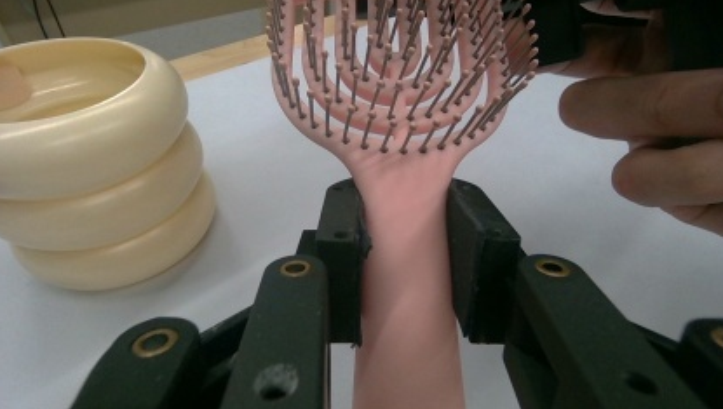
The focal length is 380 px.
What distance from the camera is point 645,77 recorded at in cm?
11.2

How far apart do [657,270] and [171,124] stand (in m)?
0.288

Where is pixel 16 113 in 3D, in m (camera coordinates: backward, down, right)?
(-0.193, -0.046, -0.177)

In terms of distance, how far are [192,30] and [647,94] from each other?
161.9 centimetres

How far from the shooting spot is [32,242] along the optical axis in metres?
0.169

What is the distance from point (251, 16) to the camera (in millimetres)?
1543

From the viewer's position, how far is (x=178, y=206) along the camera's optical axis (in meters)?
0.197

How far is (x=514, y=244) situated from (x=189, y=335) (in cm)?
5.8

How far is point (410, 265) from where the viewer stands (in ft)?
0.275

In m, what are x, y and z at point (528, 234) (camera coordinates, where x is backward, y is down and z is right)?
(-0.248, 0.020, 0.110)

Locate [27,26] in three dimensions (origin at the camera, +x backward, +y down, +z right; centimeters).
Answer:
(-112.1, -52.7, -99.2)

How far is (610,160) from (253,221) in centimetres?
28.7

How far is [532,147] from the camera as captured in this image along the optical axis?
0.318 metres

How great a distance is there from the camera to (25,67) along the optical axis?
0.187m

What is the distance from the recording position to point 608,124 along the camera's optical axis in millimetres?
122

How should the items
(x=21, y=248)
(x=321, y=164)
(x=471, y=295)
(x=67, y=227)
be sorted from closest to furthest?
(x=471, y=295) < (x=67, y=227) < (x=21, y=248) < (x=321, y=164)

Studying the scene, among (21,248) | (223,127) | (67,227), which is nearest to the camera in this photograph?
(67,227)

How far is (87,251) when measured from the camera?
0.595ft

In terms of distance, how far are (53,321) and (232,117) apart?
19.9cm

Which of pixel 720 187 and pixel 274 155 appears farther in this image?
pixel 274 155

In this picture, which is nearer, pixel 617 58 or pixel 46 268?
pixel 617 58

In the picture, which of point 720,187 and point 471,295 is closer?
point 471,295

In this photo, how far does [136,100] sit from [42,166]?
43 millimetres
